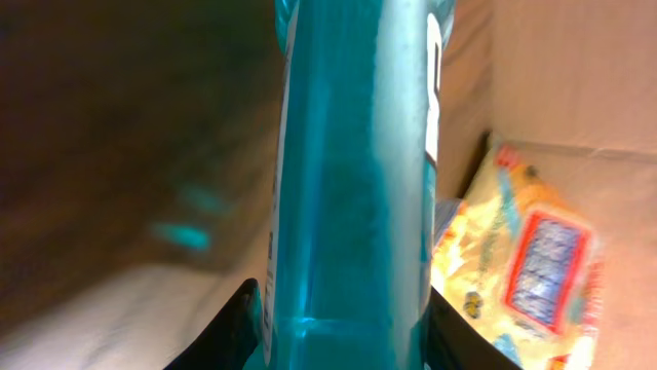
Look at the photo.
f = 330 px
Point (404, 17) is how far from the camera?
71 millimeters
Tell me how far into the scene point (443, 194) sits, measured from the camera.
287 millimeters
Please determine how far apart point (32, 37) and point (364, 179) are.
81 millimeters
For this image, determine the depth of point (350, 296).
68 millimeters
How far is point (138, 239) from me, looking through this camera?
99 millimeters
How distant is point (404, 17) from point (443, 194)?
237 millimeters
